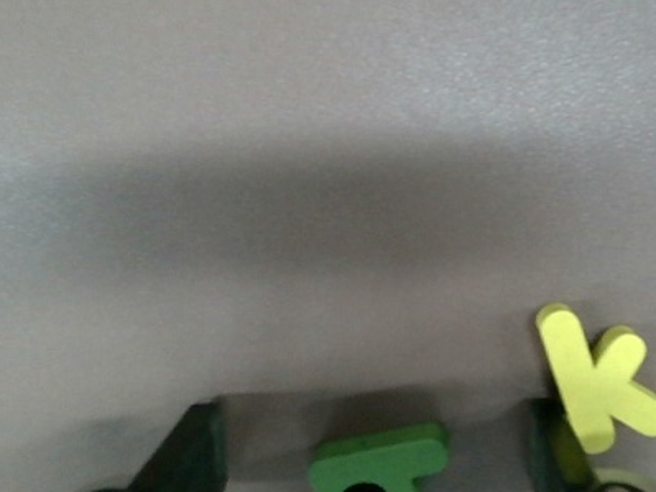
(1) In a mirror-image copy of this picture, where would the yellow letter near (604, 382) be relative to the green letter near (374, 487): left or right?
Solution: Left
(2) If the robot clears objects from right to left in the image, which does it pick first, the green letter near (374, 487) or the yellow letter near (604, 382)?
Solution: The yellow letter
